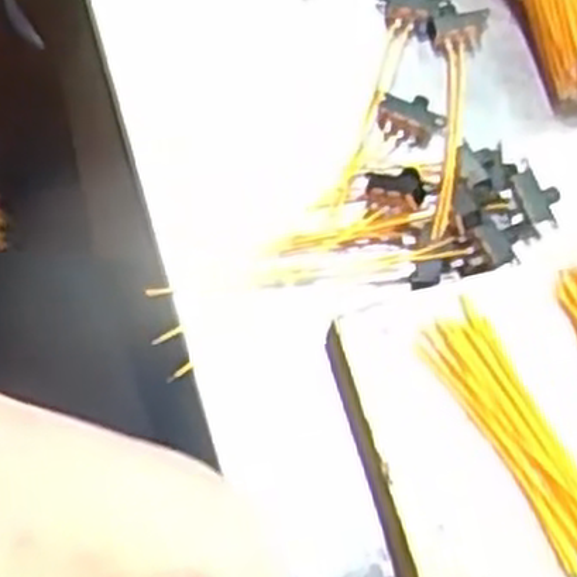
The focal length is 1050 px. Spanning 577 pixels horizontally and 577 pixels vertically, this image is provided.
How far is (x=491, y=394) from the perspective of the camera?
0.284 metres

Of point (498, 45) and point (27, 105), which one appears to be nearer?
point (498, 45)

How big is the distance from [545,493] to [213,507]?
104 millimetres

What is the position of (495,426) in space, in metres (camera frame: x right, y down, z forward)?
(0.054, 0.036, 0.282)

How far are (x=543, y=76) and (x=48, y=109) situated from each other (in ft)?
2.100

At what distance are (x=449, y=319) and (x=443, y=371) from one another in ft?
0.049

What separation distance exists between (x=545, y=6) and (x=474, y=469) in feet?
0.475

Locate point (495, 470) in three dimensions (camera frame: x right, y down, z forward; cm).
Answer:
(5.4, 4.8, 28.0)

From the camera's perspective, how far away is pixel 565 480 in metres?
0.278

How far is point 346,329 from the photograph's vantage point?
29.1 centimetres

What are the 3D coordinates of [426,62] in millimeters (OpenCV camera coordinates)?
(44, -73, 348)

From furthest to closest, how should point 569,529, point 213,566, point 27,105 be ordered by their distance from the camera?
point 27,105, point 569,529, point 213,566

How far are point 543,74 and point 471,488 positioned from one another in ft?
0.446

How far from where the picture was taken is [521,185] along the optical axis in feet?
1.036

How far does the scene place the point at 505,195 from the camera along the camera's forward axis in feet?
1.042

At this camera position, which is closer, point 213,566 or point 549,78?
point 213,566

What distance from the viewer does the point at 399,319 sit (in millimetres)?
292

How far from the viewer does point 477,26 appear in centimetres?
33.9

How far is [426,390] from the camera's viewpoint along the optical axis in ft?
0.936

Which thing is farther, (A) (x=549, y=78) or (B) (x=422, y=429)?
(A) (x=549, y=78)

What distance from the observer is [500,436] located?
11.07 inches

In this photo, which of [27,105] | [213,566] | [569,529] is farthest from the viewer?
[27,105]

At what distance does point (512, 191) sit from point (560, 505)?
9.3 cm
